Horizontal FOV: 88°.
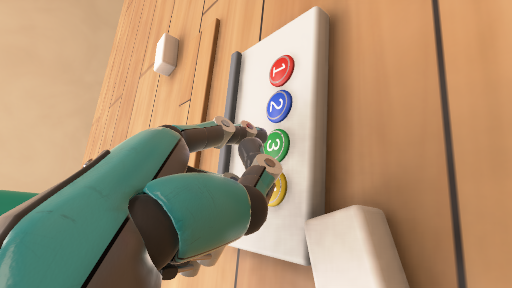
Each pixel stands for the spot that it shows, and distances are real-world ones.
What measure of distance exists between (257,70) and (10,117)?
1819 mm

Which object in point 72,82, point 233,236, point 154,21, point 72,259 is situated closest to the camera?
point 72,259

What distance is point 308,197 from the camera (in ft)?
0.41

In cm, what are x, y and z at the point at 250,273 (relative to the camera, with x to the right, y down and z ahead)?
(-0.3, 7.8, 16.2)

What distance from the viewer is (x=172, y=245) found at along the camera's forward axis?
56 millimetres

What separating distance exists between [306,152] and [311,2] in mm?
109

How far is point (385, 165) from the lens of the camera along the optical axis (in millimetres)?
115

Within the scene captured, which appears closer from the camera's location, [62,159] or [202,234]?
[202,234]

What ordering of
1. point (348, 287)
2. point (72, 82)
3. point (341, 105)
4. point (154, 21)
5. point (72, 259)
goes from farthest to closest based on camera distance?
point (72, 82) > point (154, 21) > point (341, 105) > point (348, 287) > point (72, 259)

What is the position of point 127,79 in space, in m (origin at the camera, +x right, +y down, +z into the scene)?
(-0.285, -0.143, 0.594)

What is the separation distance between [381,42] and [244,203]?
11.0cm

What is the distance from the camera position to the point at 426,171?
0.10 metres

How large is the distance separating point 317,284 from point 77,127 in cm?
189.1

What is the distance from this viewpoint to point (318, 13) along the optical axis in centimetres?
15.2

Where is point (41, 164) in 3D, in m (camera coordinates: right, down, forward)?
(-1.195, 0.114, 1.492)

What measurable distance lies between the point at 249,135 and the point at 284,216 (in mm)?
44

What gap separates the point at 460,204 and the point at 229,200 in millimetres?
82

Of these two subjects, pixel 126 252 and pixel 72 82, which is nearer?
pixel 126 252

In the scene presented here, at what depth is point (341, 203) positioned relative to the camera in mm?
127

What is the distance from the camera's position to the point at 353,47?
0.469 ft

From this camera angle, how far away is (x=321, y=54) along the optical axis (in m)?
0.15

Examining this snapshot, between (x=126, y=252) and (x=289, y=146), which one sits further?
(x=289, y=146)

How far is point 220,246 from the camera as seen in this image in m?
0.07
